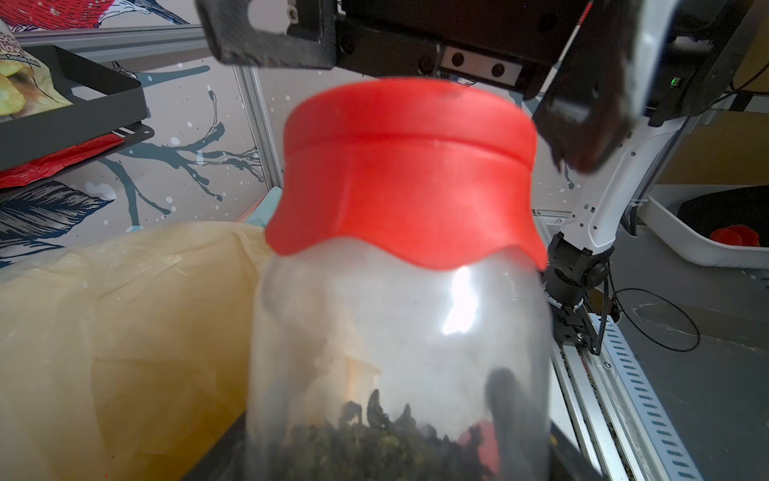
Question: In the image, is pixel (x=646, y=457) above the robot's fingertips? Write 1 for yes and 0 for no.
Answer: 0

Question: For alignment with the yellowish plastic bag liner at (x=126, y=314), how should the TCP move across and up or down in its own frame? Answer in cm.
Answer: 22.4 centimetres left, 7.7 centimetres down

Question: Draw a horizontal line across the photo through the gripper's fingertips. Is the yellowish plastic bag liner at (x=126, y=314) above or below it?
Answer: above

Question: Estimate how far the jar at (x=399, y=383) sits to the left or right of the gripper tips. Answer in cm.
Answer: 0.3 centimetres right

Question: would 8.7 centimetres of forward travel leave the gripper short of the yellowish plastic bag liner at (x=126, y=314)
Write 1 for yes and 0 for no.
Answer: 1

